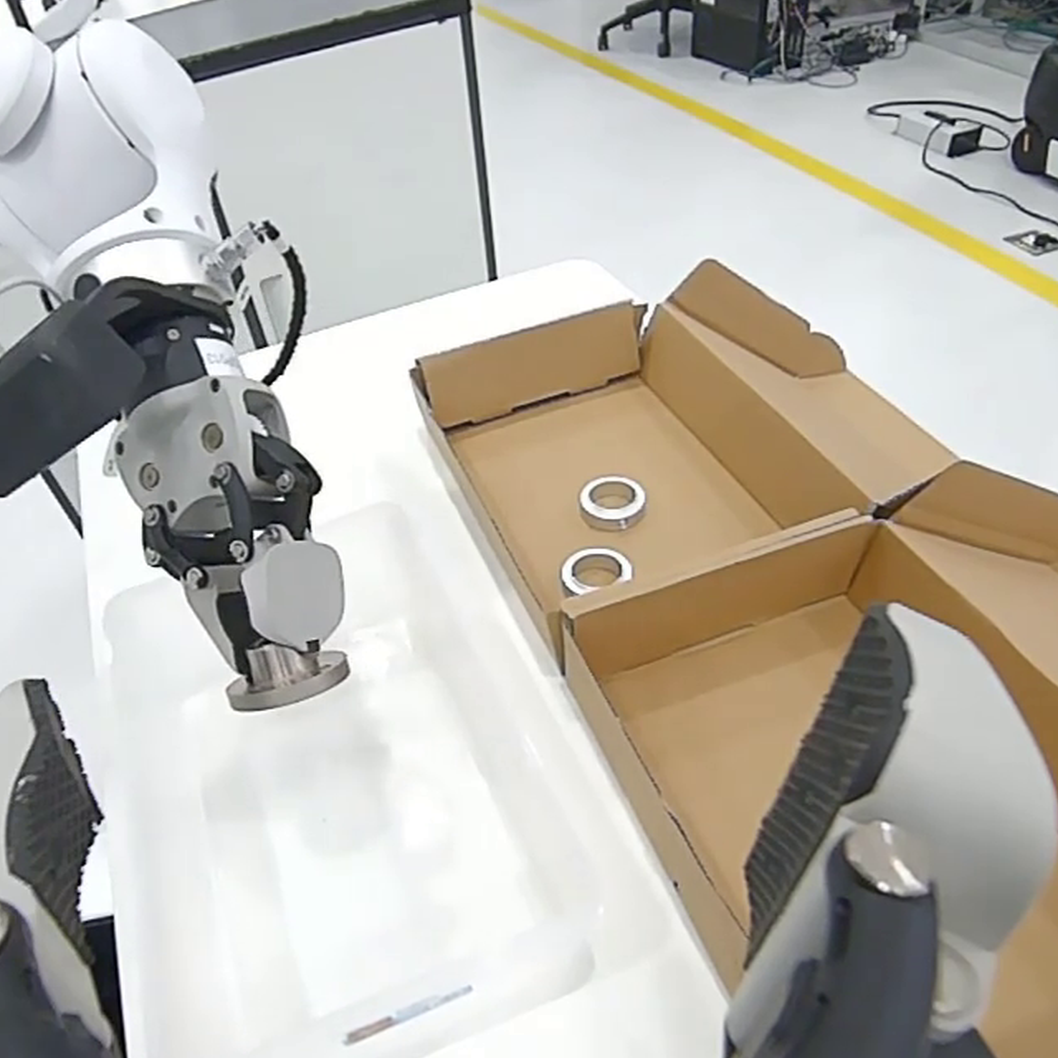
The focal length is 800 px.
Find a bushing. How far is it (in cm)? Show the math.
Pixel: (288, 676)
Edge pixels: (226, 688), (345, 658)
Size in pixels = √((345 − 226)² + (688 − 658)²) = 123 px
Physical size ≈ 5.5 cm
Depth = focal length × physical size / size in pixels = 800 × 5.5 / 123 = 35.8 cm
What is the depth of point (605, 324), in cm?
70.6
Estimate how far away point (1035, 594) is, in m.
0.515
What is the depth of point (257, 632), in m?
0.331
